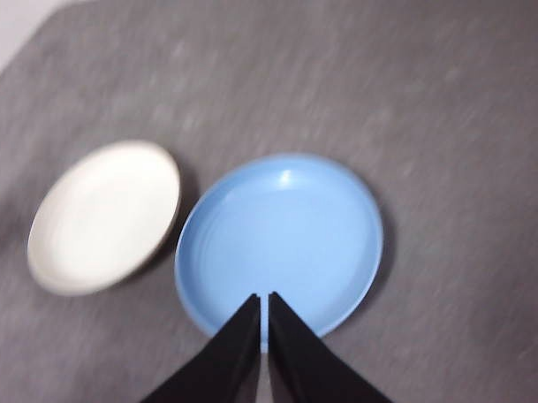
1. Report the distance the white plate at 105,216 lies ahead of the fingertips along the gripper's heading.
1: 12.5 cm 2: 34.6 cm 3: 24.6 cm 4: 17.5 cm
2: 34.6 cm
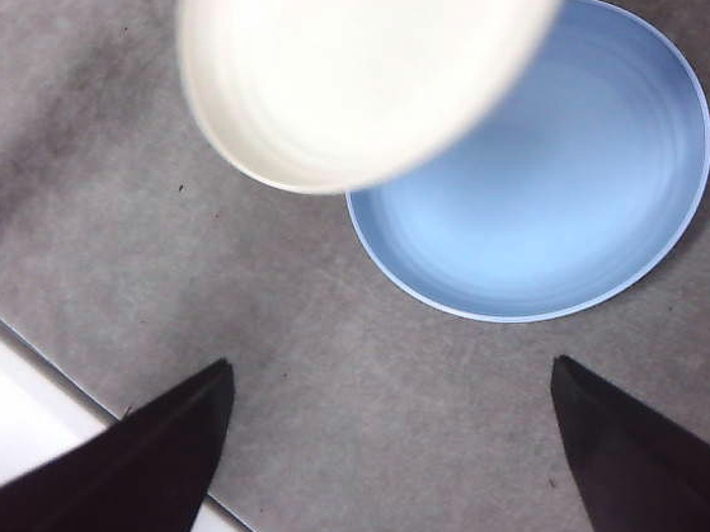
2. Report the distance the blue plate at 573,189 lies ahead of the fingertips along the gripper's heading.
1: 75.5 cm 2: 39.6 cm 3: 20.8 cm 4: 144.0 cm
3: 20.8 cm
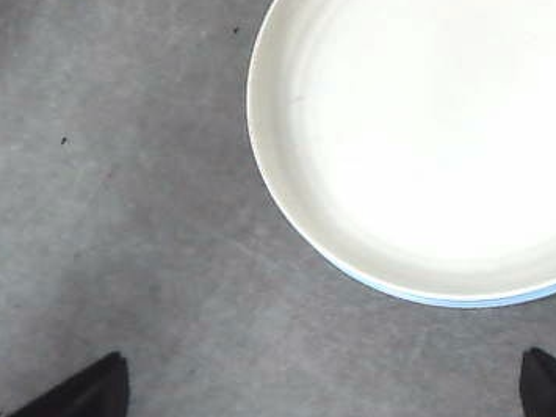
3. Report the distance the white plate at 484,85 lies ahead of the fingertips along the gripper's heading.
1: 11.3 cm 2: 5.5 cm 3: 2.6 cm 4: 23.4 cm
4: 23.4 cm
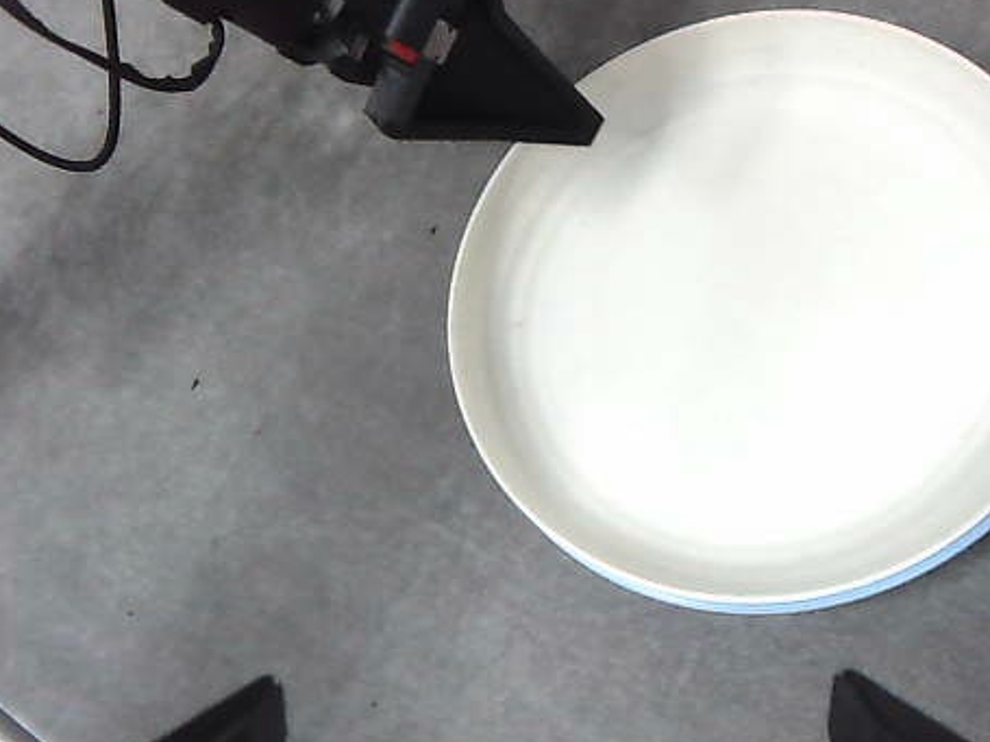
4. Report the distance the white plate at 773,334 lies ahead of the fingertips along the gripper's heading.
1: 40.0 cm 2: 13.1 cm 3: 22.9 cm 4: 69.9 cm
3: 22.9 cm
